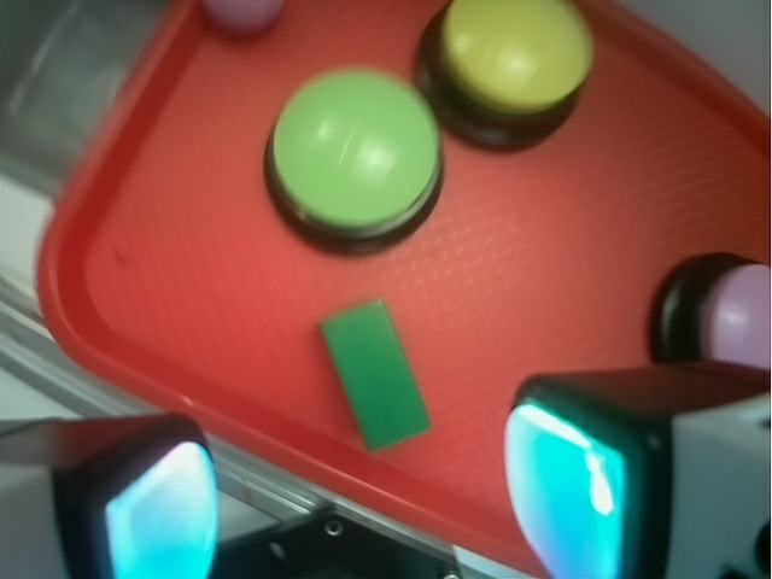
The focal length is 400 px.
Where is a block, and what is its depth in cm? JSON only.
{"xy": [375, 373], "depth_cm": 16.4}
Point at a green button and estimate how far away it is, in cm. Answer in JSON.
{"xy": [354, 150], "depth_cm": 16.4}
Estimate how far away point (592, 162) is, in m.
0.207
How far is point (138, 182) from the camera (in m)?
0.195
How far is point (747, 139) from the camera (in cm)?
21.3
